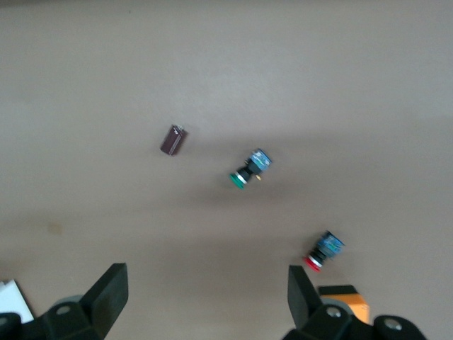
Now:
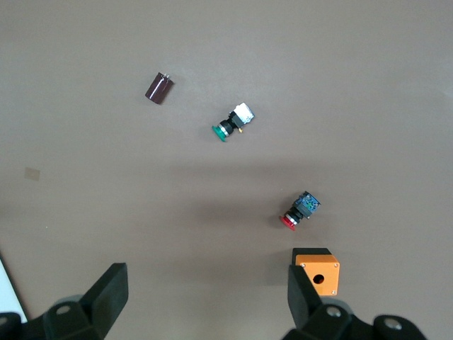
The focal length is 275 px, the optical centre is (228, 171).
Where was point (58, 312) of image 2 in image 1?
on the gripper
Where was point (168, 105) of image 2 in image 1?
[183, 155]
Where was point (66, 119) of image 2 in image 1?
[83, 174]
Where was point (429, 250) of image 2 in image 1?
out of view
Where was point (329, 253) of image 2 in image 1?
[355, 291]
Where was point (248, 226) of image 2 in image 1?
[270, 268]
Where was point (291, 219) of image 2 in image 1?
[314, 261]
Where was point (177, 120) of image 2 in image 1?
[193, 169]
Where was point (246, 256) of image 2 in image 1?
[270, 296]
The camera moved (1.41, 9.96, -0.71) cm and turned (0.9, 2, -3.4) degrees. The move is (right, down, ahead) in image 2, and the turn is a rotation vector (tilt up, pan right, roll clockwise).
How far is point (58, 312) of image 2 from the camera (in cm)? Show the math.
In image 1: it moves with the camera, so can't triangulate
Depth by eye ≈ 10.3 cm
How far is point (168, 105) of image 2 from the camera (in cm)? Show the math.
In image 1: (183, 155)
Lens distortion: small
Without the rotation = (183, 155) rotated by (-0.9, -2, 3.4) degrees = (174, 156)
Parallax in y = 156 - 105 = 51 px
Pixels from centre = 156 - 171 = -15 px
Depth = (focal length * move down - pixels from centre * move ahead) / parallax = (275 * 9.96 - (-15) * (-0.71)) / 51 = (2739 - 10.65) / 51 = 2728.35 / 51 = 53.5 cm
